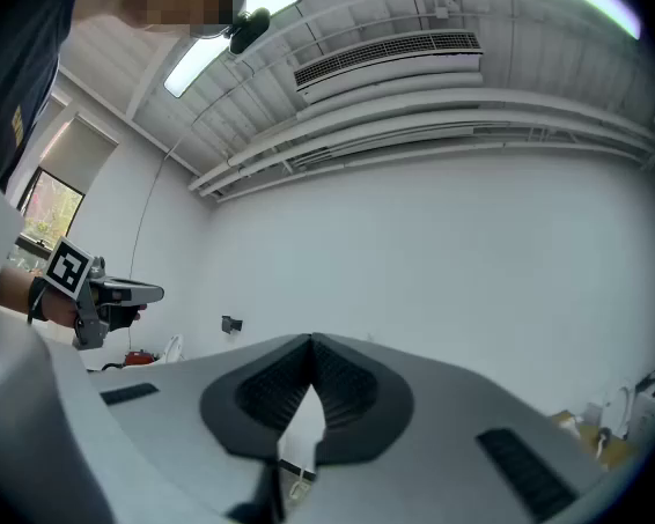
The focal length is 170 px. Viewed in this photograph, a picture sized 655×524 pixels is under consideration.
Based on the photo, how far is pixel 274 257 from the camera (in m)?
1.44

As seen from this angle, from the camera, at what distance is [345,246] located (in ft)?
3.98

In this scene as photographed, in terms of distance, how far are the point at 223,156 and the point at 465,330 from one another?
272.8 cm

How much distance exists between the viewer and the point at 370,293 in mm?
1057

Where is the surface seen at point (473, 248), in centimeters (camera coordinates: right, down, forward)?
(87.4, -6.3, 88.2)

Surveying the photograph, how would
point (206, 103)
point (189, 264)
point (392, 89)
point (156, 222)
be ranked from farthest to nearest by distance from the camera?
1. point (189, 264)
2. point (156, 222)
3. point (206, 103)
4. point (392, 89)

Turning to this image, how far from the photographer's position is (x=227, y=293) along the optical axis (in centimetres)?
154.2

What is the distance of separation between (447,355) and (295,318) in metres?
0.96

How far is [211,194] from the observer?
2028 millimetres

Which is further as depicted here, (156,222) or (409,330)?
(156,222)

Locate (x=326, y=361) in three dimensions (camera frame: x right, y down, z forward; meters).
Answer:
(0.000, 0.054, 0.089)

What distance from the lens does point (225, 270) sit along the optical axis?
5.433 feet

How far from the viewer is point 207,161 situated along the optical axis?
5.738 feet

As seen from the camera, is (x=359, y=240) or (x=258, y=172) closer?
(x=359, y=240)

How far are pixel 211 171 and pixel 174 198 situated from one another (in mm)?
724

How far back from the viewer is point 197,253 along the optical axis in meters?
2.00

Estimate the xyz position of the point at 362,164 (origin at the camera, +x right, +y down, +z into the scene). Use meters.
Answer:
(0.320, -0.837, 1.367)

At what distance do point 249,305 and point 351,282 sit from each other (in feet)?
2.93

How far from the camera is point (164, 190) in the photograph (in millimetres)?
1504

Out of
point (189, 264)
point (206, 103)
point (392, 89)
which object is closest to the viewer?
point (392, 89)

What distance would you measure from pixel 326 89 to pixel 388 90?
1.336ft

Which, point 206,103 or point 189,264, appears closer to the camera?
point 206,103

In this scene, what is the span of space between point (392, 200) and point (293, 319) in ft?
3.63
